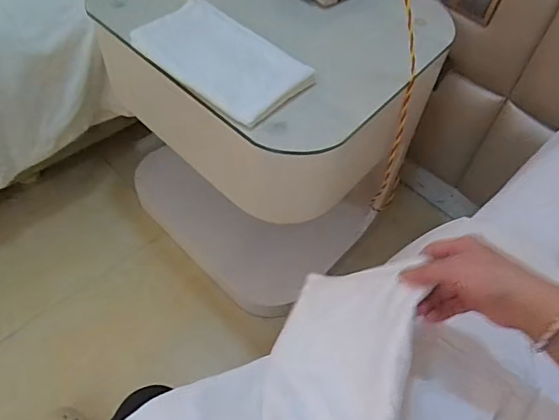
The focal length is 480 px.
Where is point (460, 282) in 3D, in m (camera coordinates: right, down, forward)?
(0.169, 0.067, 0.456)

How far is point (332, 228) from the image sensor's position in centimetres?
116.9

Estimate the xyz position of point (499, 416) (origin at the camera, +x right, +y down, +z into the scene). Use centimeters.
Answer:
(22.0, 20.7, 48.7)

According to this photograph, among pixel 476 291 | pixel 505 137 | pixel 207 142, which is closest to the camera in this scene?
pixel 476 291

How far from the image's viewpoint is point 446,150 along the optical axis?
1.24m

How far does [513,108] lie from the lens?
1.05 meters

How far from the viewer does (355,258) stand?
3.948 feet

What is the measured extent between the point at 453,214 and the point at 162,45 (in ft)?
2.95

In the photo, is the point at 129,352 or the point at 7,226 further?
the point at 7,226

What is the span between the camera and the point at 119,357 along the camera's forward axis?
1.03 m

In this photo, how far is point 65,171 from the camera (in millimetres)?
1403

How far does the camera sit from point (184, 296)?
1148 mm

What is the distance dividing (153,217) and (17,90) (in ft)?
1.44

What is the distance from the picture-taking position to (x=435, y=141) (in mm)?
1249

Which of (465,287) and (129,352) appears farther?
(129,352)

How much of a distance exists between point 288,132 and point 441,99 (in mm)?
495

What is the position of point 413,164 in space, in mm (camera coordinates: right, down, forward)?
(366, -123, 1342)

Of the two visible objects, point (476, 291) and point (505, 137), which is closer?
point (476, 291)

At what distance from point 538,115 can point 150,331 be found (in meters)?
0.95

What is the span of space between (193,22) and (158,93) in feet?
0.46

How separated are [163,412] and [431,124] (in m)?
0.99

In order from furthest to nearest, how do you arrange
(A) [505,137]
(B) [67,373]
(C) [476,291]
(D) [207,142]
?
(A) [505,137], (B) [67,373], (D) [207,142], (C) [476,291]

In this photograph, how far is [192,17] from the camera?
33.30 inches
